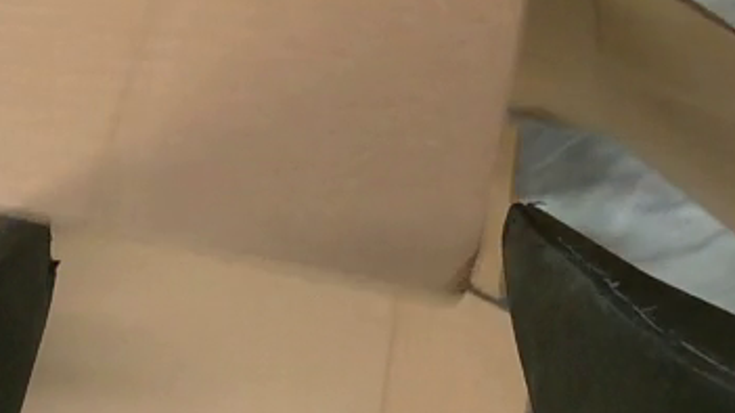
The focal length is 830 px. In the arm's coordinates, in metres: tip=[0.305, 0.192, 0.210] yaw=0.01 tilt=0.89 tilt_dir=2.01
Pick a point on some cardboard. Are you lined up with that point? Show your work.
Cardboard: pixel (262, 91)
Spot straight below the gripper: (274, 226)
Error right in the image ≈ 0.007 m
Error up in the image ≈ 0.026 m
Image right, in the arm's axes = (cos(yaw), sin(yaw)) = (cos(0.01), sin(0.01)) = (1.000, 0.010)
Image up, in the arm's axes = (-sin(yaw), cos(yaw)) = (-0.010, 1.000)
Move = error right · image right + error up · image up = 0.007 · (1.000, 0.010) + 0.026 · (-0.010, 1.000) = (0.007, 0.026) m
New position = tip + move = (0.305, 0.192) + (0.007, 0.026) = (0.312, 0.218) m
Length of the move = √(0.007² + 0.026²) = 0.027 m
Lined up (within 0.02 m)? 0.027 ≥ 0.02, so no
